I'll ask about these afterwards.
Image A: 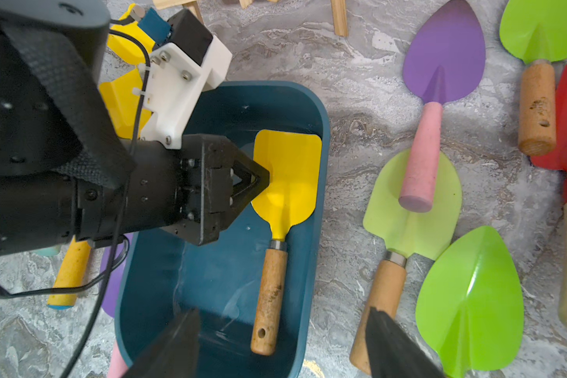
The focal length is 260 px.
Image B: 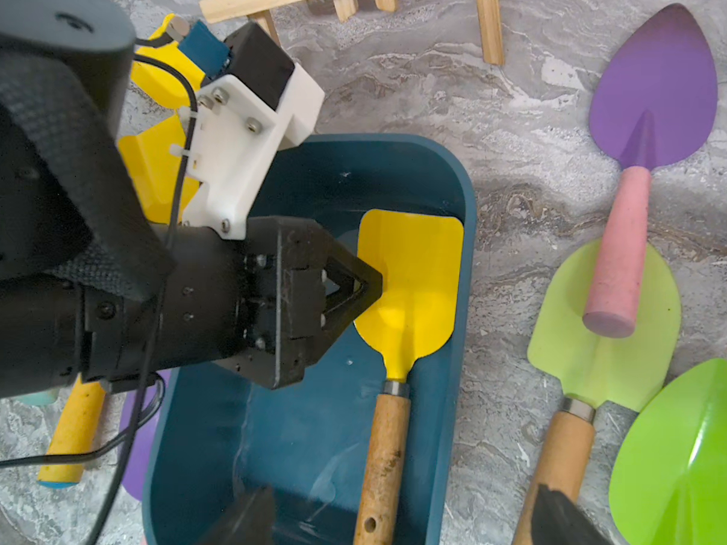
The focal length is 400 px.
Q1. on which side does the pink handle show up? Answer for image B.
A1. right

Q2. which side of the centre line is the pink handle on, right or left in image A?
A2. right

